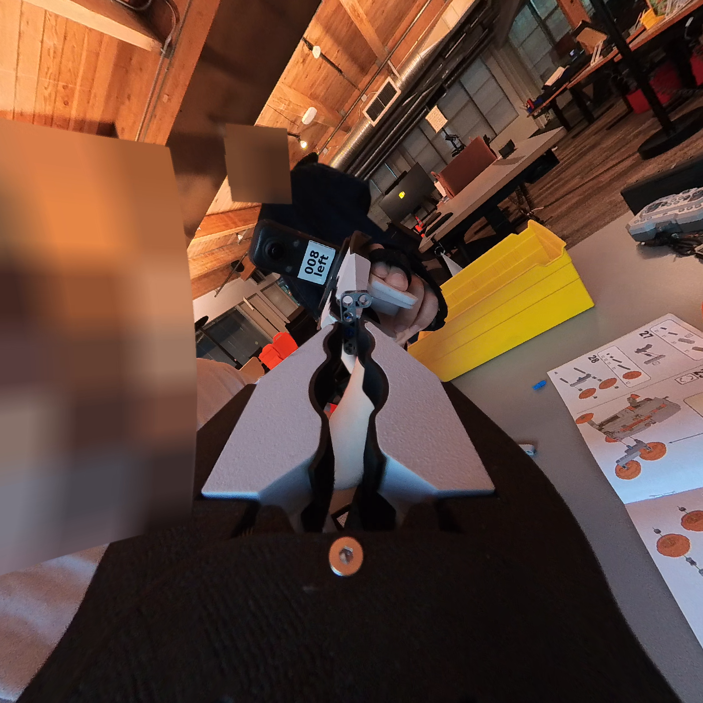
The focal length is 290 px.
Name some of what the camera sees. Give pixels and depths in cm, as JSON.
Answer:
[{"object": "yellow bin", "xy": [506, 300], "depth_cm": 42.0}, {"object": "open instruction booklet", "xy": [646, 399], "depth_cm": 25.2}, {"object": "grey model", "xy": [669, 220], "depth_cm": 37.6}, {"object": "grey table", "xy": [627, 289], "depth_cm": 37.9}, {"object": "loose blue pin", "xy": [538, 385], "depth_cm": 36.3}, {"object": "grey beam", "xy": [355, 302], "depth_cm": 16.1}]

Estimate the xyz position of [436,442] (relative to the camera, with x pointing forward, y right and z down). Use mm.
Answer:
(75, 22, 23)

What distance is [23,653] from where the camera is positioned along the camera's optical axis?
20.3cm

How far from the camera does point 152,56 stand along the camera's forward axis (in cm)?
242.6

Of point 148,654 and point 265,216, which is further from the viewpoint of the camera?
point 265,216

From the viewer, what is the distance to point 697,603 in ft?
0.53

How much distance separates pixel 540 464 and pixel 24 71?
366.5 centimetres

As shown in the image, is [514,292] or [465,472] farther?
[514,292]

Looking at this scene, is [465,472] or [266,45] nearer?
[465,472]

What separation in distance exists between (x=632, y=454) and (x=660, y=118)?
10.856ft

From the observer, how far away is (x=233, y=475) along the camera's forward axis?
6.8 cm

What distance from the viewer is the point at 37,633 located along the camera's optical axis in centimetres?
21.1

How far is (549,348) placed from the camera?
40.3 centimetres

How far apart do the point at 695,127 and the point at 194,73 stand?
12.344 feet

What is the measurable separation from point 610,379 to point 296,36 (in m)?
3.08

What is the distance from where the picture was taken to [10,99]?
212.0cm

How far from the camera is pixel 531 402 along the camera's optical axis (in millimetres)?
355

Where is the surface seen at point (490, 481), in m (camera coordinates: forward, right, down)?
(0.066, 0.031, 0.029)
